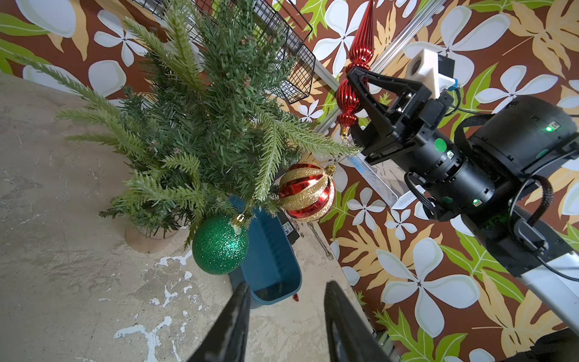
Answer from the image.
If you cropped inward from the right edge of this photo, which would be cut off first, the green glitter ball at column 218, row 248 or the red-and-gold ball at column 306, row 184?
(A) the green glitter ball (B) the red-and-gold ball

B

If the photo is rotated 180 degrees, on which side of the red-and-gold ball at column 306, row 184 does the green glitter ball at column 218, row 248 appear, right or left?
(A) right (B) left

A

In standard image coordinates, where y grows downward, which of the red-and-gold ball at column 306, row 184 or the green glitter ball at column 218, row 248 has the smaller y value?
(A) the green glitter ball (B) the red-and-gold ball

B

Moving your eyes upward from the bottom of the picture, which do you hit first: the green glitter ball at column 218, row 248 or the red-and-gold ball at column 306, row 184?
(A) the green glitter ball (B) the red-and-gold ball

A

